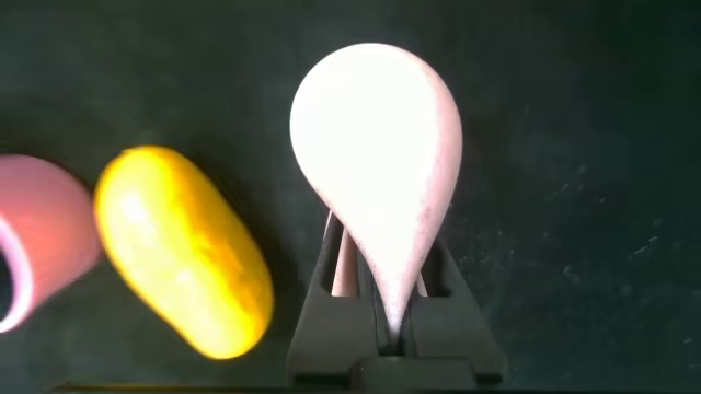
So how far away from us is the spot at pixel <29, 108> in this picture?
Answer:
approx. 19.0 centimeters
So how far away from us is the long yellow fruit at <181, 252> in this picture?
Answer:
approx. 15.9 centimeters
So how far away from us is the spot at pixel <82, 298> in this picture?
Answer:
approx. 22.9 centimeters
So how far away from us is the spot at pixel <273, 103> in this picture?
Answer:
approx. 17.9 centimeters
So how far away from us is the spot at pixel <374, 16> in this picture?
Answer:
approx. 16.3 centimeters
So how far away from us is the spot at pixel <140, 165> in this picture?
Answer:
approx. 15.8 centimeters
